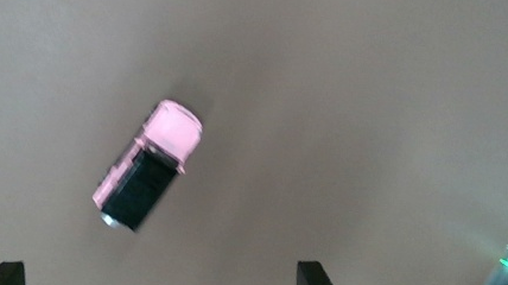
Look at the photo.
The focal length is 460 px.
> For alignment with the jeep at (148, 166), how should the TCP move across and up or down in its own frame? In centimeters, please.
left 2.9, down 2.6
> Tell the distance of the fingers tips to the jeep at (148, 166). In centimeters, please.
26.3
